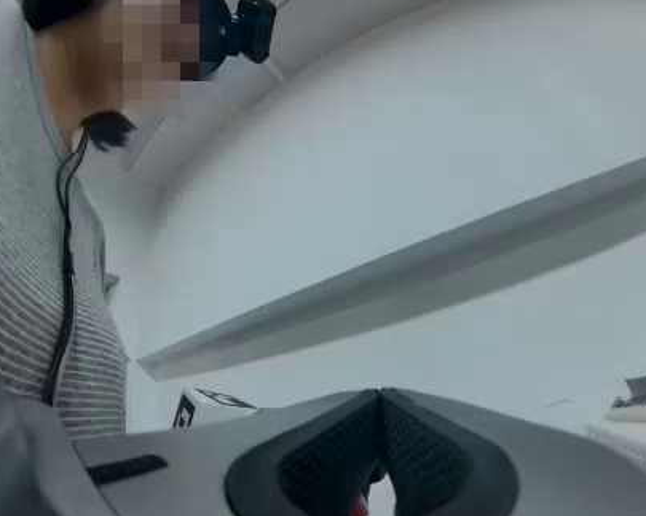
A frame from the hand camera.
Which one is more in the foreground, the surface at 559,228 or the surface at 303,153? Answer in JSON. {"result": "surface at 559,228"}
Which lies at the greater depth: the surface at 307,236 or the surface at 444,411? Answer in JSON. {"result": "surface at 307,236"}
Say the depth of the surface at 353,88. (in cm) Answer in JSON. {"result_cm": 101.9}
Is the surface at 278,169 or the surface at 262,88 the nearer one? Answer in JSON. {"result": "surface at 278,169"}
